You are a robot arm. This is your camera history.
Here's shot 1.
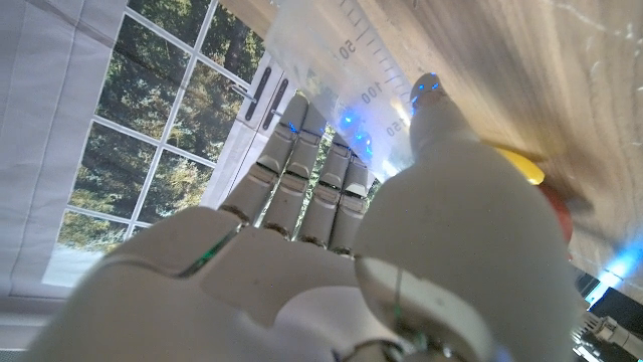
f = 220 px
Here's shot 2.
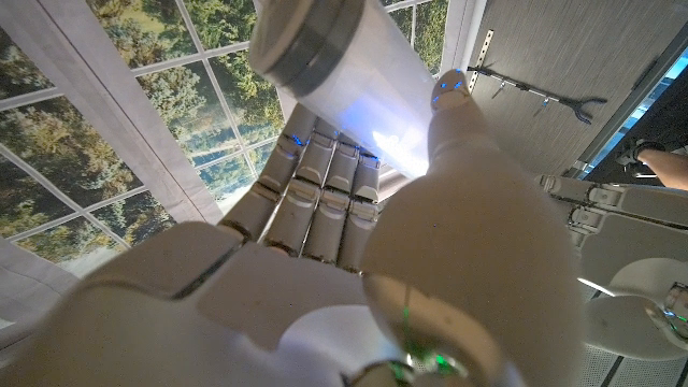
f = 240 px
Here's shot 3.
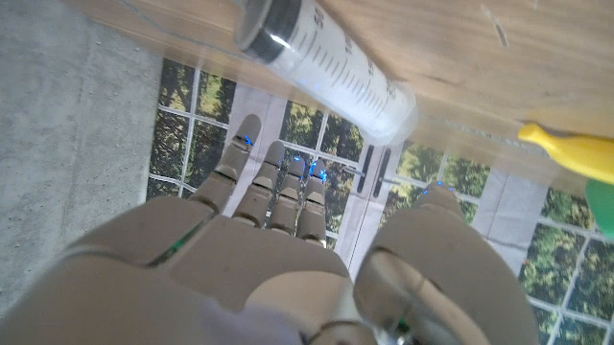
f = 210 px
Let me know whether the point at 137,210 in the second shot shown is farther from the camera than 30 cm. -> yes
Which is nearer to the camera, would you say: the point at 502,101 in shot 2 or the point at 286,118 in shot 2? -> point at 286,118 in shot 2
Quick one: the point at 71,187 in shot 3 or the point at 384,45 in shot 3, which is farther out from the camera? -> point at 71,187 in shot 3
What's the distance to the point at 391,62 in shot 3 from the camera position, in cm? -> 19.1
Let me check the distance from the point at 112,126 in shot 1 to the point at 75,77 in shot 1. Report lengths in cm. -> 8.3
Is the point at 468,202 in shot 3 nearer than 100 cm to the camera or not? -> yes
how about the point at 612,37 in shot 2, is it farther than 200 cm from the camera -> no
